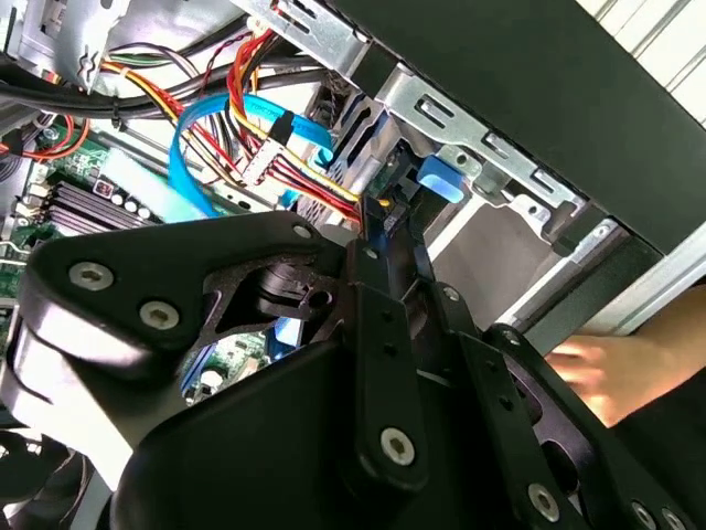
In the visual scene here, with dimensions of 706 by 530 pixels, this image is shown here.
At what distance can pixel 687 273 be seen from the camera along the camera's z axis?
39.4 cm

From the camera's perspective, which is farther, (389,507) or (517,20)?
(517,20)

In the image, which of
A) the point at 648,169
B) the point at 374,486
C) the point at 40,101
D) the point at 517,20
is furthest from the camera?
the point at 40,101

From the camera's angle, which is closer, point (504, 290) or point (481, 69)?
point (481, 69)

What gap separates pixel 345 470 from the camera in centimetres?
6.4

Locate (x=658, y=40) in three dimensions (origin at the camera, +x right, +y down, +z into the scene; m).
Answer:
(0.199, -0.145, 0.281)

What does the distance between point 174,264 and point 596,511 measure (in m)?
0.09

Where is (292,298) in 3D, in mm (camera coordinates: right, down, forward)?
(-15, 9, 112)

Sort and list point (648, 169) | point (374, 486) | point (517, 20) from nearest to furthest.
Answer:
point (374, 486), point (517, 20), point (648, 169)

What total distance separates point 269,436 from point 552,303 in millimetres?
138

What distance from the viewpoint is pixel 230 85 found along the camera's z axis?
0.14m

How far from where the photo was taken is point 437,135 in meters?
0.13

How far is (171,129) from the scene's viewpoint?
28.3 cm

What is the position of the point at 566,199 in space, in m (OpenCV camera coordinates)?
(0.072, -0.021, 0.146)

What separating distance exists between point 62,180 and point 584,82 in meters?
0.30

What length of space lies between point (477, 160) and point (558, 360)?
0.33 meters

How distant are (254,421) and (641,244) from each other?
149 millimetres

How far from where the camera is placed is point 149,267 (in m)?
0.08

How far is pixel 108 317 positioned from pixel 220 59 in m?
0.24

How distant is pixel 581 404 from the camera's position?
0.11 metres

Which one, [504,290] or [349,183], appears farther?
[504,290]

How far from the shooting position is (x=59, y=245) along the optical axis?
0.07 meters

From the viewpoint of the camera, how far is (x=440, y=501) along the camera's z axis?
6.8cm
